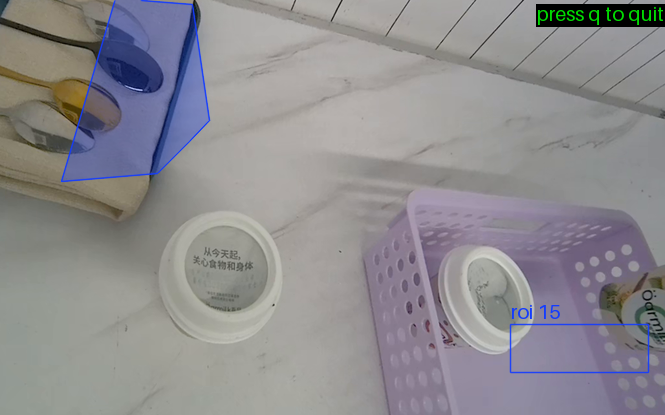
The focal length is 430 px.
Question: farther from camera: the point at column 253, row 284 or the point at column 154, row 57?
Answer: The point at column 154, row 57.

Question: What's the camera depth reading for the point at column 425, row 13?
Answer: 53.0 cm.

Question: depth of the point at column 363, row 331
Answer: 35.4 cm.

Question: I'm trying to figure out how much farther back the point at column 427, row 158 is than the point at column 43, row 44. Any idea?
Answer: 17.0 cm.

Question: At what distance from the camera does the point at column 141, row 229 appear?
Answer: 29.9 cm.

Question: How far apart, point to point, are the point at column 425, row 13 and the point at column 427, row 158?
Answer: 17.6 cm.

